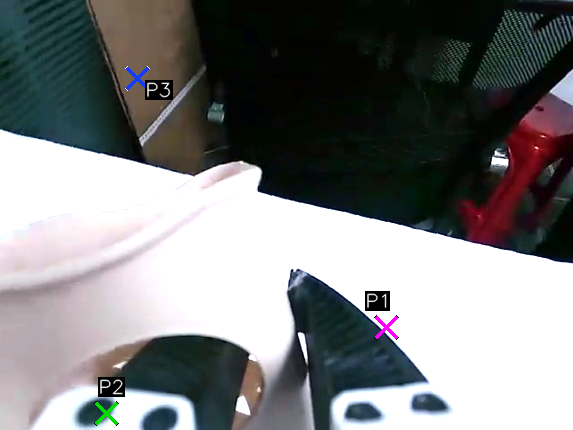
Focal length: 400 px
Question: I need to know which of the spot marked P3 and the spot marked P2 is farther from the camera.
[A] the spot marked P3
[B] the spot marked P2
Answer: [A] the spot marked P3

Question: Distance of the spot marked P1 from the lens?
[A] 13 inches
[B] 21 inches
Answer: [A] 13 inches

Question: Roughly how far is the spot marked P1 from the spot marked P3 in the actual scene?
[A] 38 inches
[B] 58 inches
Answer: [A] 38 inches

